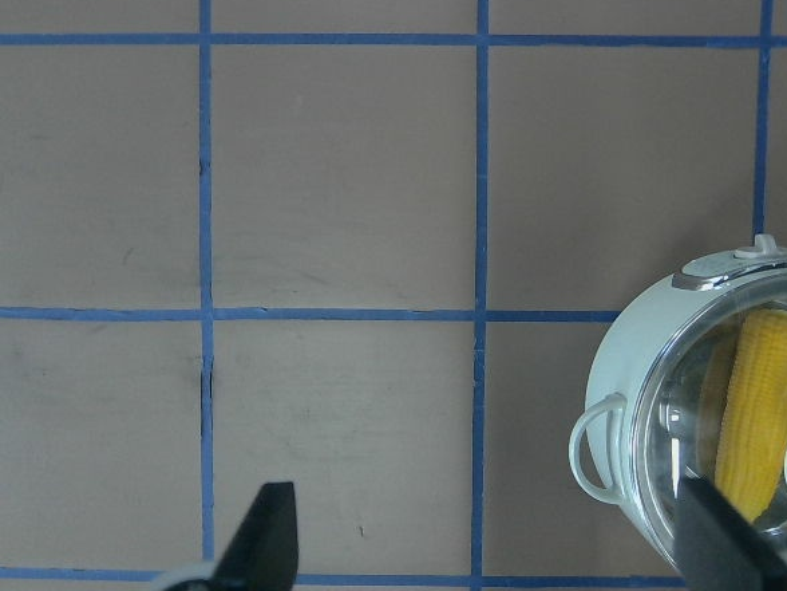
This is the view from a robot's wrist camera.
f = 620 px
### How far are the fingers' ends from the corn near (x=774, y=359) (m)? Number only.
0.371

### sideways offset the pot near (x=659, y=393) vs gripper
(in m) Number only. Use signs: + is left.
-0.139

### how far ahead of the gripper tips is the pot along its axis
(in m) Number only.
0.249

